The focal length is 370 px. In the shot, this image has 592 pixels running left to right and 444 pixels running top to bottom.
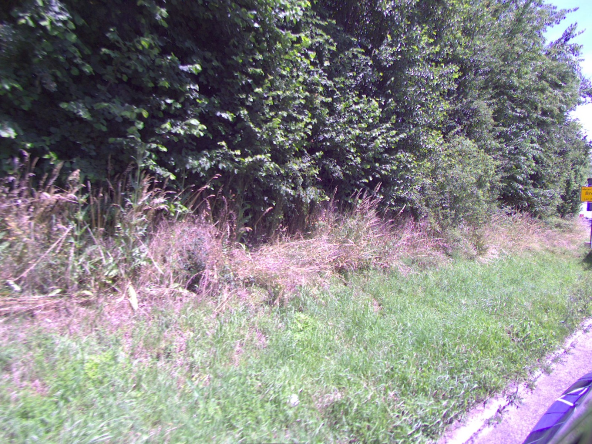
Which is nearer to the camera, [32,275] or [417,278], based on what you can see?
[32,275]

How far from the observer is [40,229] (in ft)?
11.7

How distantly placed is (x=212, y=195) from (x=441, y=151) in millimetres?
7054

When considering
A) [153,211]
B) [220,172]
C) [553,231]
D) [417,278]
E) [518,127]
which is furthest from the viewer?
[553,231]

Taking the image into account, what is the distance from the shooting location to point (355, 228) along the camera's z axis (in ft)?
21.7

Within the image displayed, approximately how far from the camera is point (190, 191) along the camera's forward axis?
5554 mm

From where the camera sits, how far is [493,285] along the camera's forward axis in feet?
25.4

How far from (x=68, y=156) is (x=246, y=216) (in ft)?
10.5

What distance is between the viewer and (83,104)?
3.79 metres

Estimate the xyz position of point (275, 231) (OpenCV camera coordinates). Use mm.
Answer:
(-396, 173, 6947)

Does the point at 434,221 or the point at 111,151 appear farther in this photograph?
the point at 434,221

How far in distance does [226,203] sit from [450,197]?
7.29 m

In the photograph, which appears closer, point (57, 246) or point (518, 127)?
point (57, 246)

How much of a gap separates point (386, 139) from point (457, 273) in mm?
3442

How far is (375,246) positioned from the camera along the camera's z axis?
268 inches

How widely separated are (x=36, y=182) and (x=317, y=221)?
4595 mm

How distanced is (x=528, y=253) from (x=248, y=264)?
469 inches

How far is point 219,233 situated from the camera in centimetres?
527

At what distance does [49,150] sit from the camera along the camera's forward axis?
408 cm

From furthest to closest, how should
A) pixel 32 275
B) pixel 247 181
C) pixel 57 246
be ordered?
pixel 247 181 > pixel 57 246 > pixel 32 275

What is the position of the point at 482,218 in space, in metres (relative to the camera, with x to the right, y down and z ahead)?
(6.65, -0.11, 13.58)

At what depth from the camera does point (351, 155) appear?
23.2ft

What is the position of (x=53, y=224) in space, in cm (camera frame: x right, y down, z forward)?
(-258, 2, 377)
